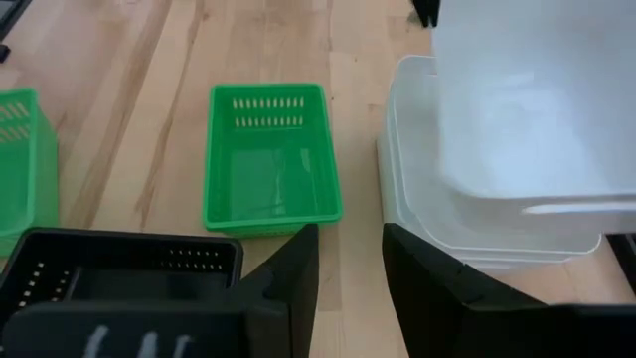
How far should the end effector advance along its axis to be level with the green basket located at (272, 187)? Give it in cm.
20.4 cm.

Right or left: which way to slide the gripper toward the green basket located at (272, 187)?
Left.

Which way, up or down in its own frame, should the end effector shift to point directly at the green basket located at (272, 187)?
Down.

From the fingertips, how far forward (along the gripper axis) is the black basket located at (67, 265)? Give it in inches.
4.5 in.

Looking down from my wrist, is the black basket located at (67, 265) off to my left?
Yes.

